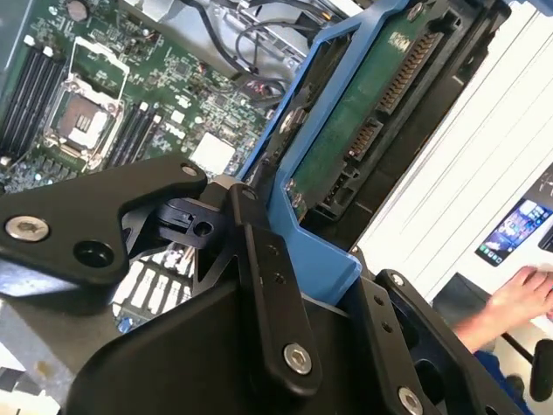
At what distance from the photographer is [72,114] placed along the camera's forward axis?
1.414 feet

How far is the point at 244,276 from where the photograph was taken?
0.278 feet

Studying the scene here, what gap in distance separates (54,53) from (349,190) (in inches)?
17.60

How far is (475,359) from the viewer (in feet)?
0.319

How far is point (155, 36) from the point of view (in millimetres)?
411

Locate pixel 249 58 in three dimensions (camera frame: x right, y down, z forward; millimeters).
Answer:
(-35, -191, 442)

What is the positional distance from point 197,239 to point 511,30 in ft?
1.844

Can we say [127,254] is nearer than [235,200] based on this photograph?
Yes

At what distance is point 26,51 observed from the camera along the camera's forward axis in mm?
402

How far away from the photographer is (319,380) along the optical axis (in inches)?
2.52

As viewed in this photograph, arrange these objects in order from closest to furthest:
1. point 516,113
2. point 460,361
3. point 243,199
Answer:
point 460,361, point 243,199, point 516,113

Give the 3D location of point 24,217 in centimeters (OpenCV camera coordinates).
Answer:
(-4.9, 0.2, 6.6)

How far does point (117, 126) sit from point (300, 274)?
0.410 m

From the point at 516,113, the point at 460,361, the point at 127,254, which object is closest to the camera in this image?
the point at 127,254

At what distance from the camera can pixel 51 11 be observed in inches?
15.47

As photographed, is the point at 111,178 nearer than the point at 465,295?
Yes

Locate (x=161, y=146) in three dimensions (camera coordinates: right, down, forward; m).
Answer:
(-0.153, -0.081, 0.459)

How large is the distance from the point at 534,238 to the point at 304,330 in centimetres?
87.9

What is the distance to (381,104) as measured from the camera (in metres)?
0.109

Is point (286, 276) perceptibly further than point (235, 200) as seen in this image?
No

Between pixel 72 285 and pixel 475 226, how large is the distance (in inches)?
25.43

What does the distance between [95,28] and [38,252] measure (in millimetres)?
441

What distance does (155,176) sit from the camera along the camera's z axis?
3.88 inches
